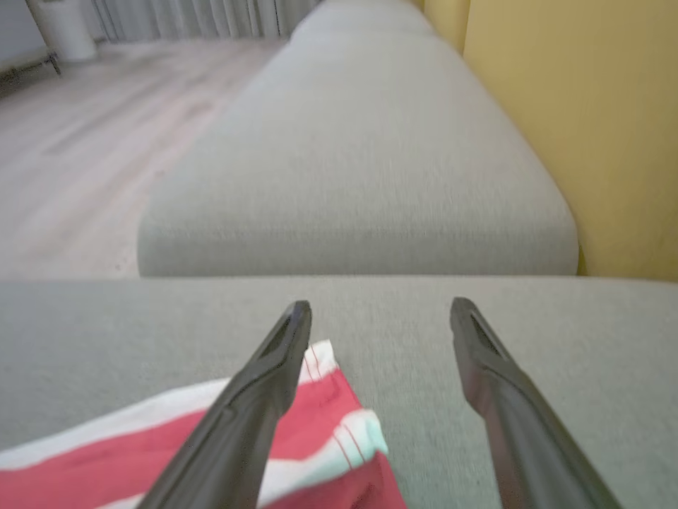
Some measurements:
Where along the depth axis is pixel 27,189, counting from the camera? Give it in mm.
Estimated at 1238 millimetres.
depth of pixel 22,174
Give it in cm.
That's 132.1 centimetres.
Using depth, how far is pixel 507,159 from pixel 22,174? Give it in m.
Looks like 1.590 metres.
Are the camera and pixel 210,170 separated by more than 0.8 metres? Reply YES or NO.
NO
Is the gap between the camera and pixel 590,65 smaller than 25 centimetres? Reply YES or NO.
NO
